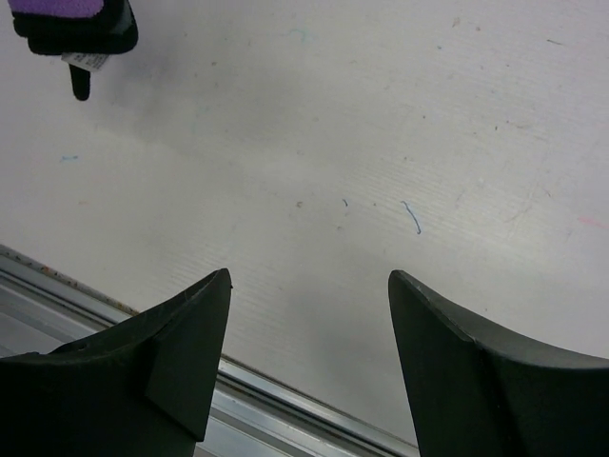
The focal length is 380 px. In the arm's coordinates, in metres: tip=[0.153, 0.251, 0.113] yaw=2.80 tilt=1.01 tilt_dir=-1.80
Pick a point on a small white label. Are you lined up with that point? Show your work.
Small white label: at (91, 62)
Spot straight below the gripper: (337, 279)
Error right in the image ≈ -0.134 m
Error up in the image ≈ 0.125 m
Image right, in the arm's axes = (cos(yaw), sin(yaw)) = (cos(2.80), sin(2.80)) = (-0.942, 0.335)
Image up, in the arm's axes = (-sin(yaw), cos(yaw)) = (-0.335, -0.942)
Move = error right × image right + error up × image up = -0.134 × (-0.942, 0.335) + 0.125 × (-0.335, -0.942) = (0.084, -0.163) m
Target = tip + move = (0.153, 0.251) + (0.084, -0.163) = (0.237, 0.088) m
Distance to move = √(0.084² + (-0.163)²) = 0.183 m
Lined up (within 0.02 m)? 0.183 ≥ 0.02, so no
